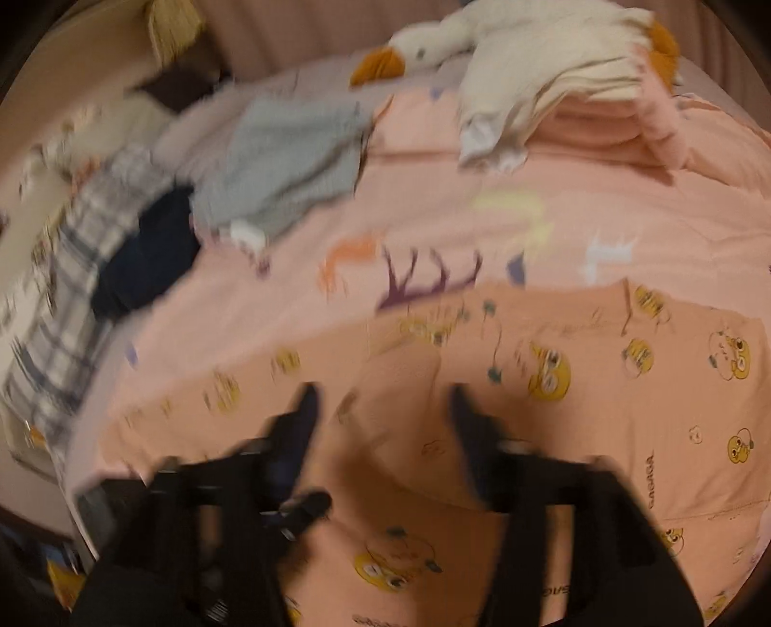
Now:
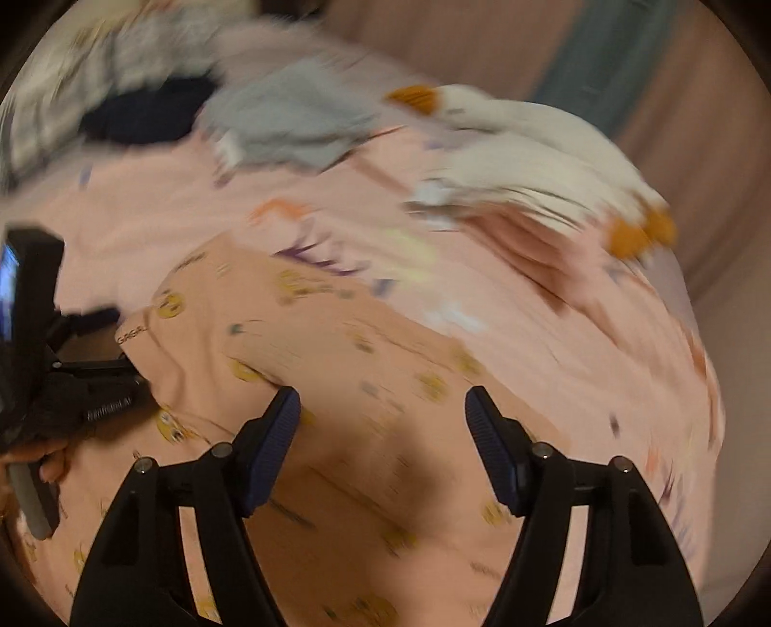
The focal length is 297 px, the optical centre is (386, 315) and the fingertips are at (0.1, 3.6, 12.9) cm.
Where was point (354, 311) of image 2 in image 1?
[511, 320]
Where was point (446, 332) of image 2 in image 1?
[608, 279]
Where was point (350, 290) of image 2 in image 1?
[487, 299]
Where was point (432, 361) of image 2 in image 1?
[617, 324]
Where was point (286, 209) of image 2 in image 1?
[353, 252]
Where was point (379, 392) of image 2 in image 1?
[595, 401]
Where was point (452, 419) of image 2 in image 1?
[669, 377]
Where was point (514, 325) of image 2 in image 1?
[654, 226]
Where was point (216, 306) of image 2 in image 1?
[354, 412]
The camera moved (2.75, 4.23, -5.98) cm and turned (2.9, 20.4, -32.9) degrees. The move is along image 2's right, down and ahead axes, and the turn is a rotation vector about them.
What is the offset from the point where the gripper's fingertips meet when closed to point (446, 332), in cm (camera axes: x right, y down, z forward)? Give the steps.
Match in image 1: (608, 279)
Lens distortion: too large to triangulate
Depth by eye ≈ 28.1 cm
Right of the camera = (x - centre x) · depth / focal length = (446 - 386) · 28.1 / 297 = 5.7 cm
Down from the camera = (y - centre y) · depth / focal length = (332 - 315) · 28.1 / 297 = 1.6 cm
From the fingertips = (right, down, depth) - fingertips = (5.7, 1.6, 28.1) - (0.1, 3.6, 12.9) = (5.6, -2.0, 15.2) cm
Would closing now pinch that exact spot? no
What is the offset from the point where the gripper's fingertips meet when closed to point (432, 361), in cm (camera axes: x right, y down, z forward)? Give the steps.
Match in image 1: (617, 324)
Lens distortion: too large to triangulate
Depth by eye ≈ 25.3 cm
Right of the camera = (x - centre x) · depth / focal length = (432 - 386) · 25.3 / 297 = 3.9 cm
Down from the camera = (y - centre y) · depth / focal length = (361 - 315) · 25.3 / 297 = 3.9 cm
From the fingertips = (right, down, depth) - fingertips = (3.9, 3.9, 25.3) - (0.1, 3.6, 12.9) = (3.8, 0.3, 12.4) cm
Would closing now pinch that exact spot? no
